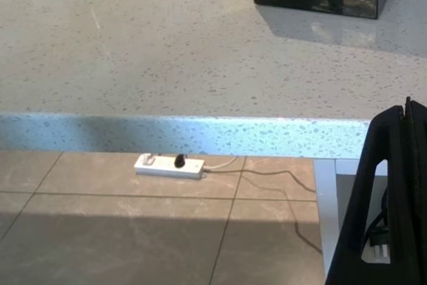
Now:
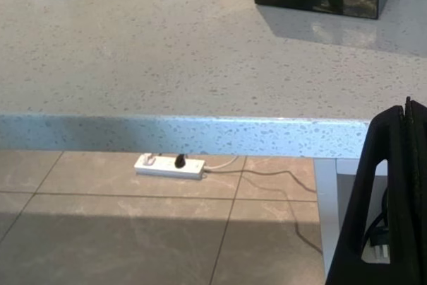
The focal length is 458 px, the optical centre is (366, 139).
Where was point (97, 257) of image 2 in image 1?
[96, 256]
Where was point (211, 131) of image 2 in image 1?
[210, 131]
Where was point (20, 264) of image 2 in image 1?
[20, 264]
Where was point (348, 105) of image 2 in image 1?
[347, 105]
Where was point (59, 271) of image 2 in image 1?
[59, 271]
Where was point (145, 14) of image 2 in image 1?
[144, 14]
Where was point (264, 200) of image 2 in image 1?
[264, 200]
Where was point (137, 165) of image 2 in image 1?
[137, 165]
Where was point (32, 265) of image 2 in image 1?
[31, 265]
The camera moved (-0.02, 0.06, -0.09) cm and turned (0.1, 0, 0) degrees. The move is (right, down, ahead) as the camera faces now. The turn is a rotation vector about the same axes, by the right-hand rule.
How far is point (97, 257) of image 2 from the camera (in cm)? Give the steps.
Same point in image 1: (96, 256)
Lens distortion: small
Without the rotation = (96, 256) rotated by (-0.1, 0, 0) degrees = (96, 257)
Shift in x = 96 - 97 = -1 px, too small to triangulate
Estimated depth: about 119.1 cm
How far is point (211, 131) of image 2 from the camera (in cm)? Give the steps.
Same point in image 1: (210, 131)
Lens distortion: small
Without the rotation = (210, 131) rotated by (-0.1, 0, 0) degrees = (210, 132)
Shift in x = 210 - 211 = -1 px, too small to triangulate
Estimated depth: about 33.4 cm
